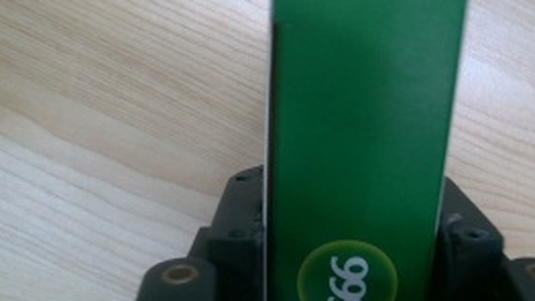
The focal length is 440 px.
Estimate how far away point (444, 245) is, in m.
0.079
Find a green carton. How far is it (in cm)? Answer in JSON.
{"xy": [369, 35], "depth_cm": 6.9}
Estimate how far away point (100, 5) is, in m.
0.191
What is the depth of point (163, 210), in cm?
21.5
